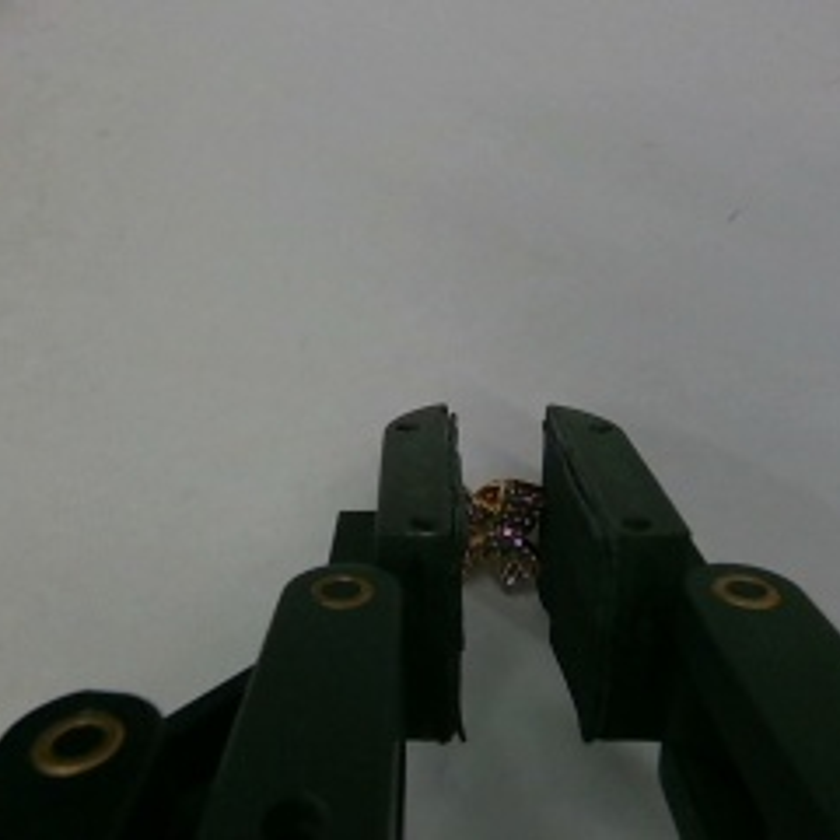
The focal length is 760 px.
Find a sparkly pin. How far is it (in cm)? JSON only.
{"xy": [509, 498], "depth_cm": 9.1}
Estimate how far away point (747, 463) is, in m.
0.117
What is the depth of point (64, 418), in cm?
13.0
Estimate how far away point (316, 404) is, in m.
0.127
